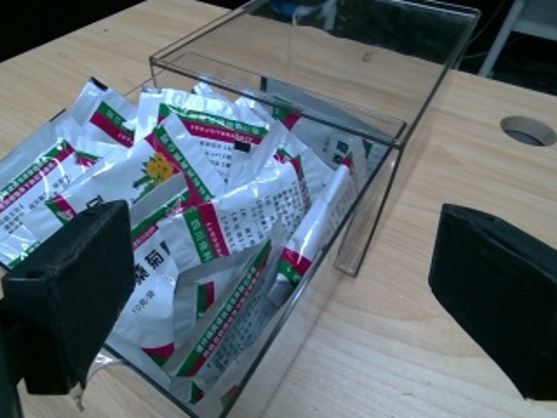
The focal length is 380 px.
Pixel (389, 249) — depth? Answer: 27.3 centimeters
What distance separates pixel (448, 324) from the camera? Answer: 23.7 centimeters
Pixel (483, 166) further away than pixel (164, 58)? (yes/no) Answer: yes
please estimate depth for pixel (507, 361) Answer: 7.6 centimeters
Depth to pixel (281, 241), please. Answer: 15.5 centimeters
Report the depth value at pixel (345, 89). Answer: 37.5 centimeters
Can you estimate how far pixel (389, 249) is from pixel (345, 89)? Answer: 17.8 centimeters
